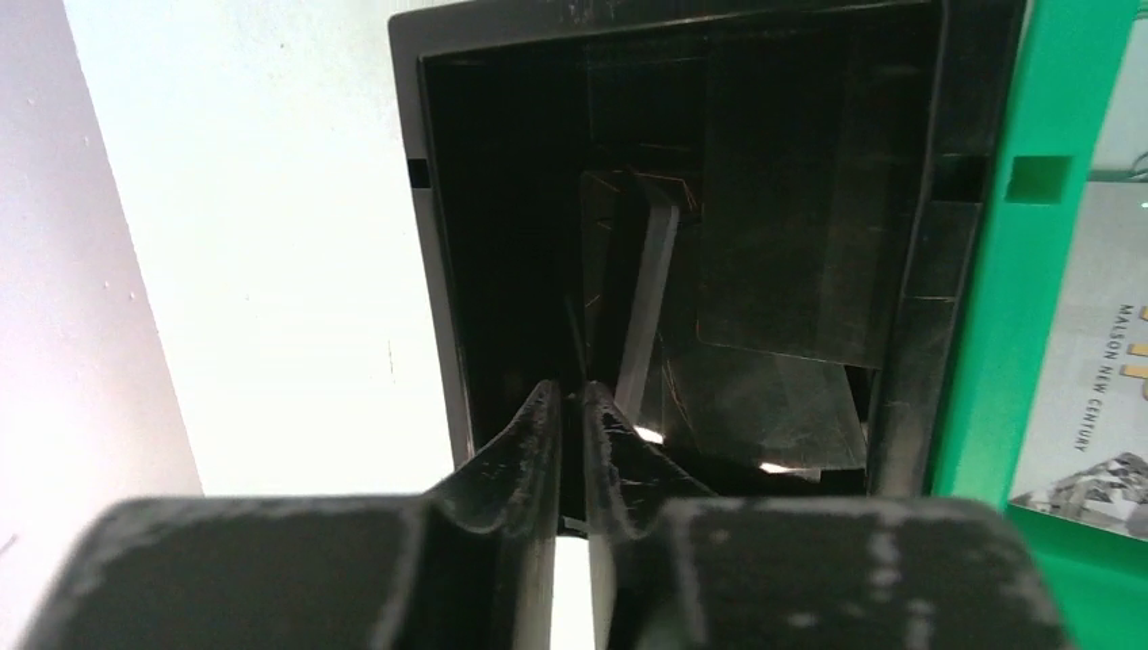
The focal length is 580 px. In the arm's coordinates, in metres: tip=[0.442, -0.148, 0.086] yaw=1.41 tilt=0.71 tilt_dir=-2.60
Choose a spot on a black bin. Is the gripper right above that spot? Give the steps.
Black bin: pixel (440, 272)
Spot straight below the gripper: (652, 329)
Gap right in the image ≈ -0.034 m
Gap up in the image ≈ 0.031 m
Image right, in the arm's axes = (cos(yaw), sin(yaw)) = (cos(1.41), sin(1.41)) = (0.160, 0.987)
Image up, in the arm's axes = (-sin(yaw), cos(yaw)) = (-0.987, 0.160)
Move = gap right × image right + gap up × image up = -0.034 × (0.160, 0.987) + 0.031 × (-0.987, 0.160) = (-0.036, -0.029) m
Target = tip + move = (0.442, -0.148) + (-0.036, -0.029) = (0.406, -0.177) m
Length of the move = √((-0.036)² + (-0.029)²) = 0.046 m
Lined up (within 0.02 m)? 0.046 ≥ 0.02, so no
